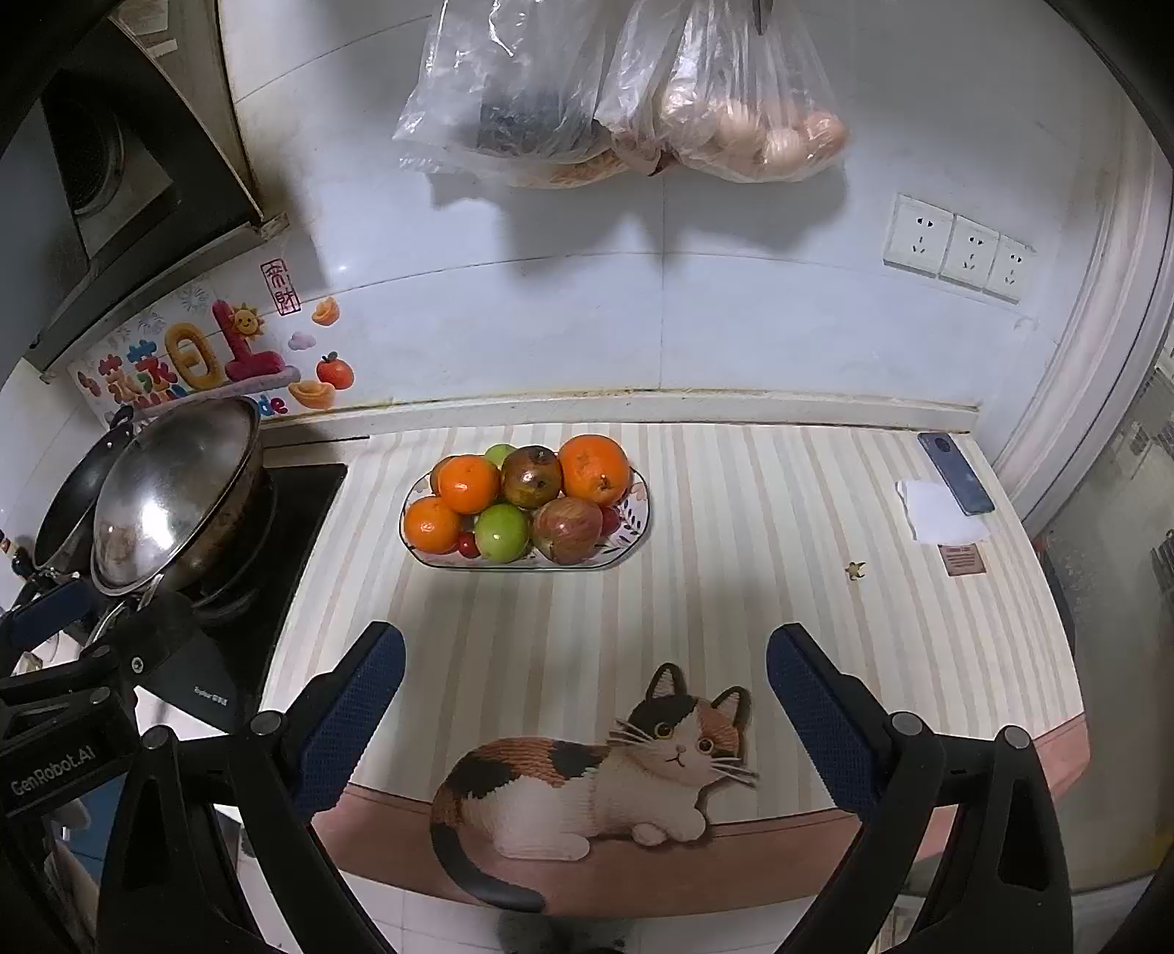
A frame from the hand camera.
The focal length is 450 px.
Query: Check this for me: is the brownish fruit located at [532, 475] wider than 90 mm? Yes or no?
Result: no
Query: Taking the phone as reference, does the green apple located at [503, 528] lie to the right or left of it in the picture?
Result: left
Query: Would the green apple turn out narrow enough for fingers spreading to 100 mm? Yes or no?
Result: yes
